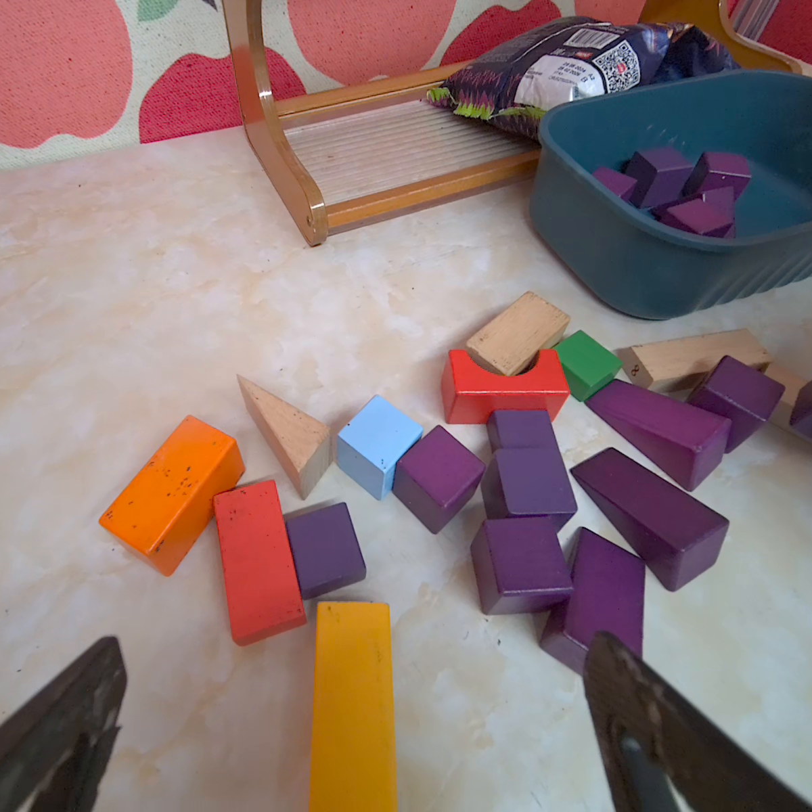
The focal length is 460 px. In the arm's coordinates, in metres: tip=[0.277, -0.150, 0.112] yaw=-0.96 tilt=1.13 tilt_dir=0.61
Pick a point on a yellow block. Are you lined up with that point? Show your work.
Yellow block: pixel (354, 731)
Where the gripper would land if it went straight down: (350, 703)
Error right in the picture ~ 0.001 m
Error up in the picture ~ -0.008 m
Picture right, in the arm's axes = (cos(yaw), sin(yaw)) = (cos(-0.96), sin(-0.96)) = (0.574, -0.819)
Picture up, in the arm's axes = (-sin(yaw), cos(yaw)) = (0.819, 0.574)
Move = error right * picture right + error up * picture up = 0.001 * (0.574, -0.819) + (-0.008) * (0.819, 0.574) = (-0.006, -0.005) m
Target = tip + move = (0.277, -0.150) + (-0.006, -0.005) = (0.271, -0.155) m
Distance to move = sqrt((-0.006)**2 + (-0.005)**2) = 0.008 m
Lined up (within 0.02 m)? 0.008 < 0.02, so yes
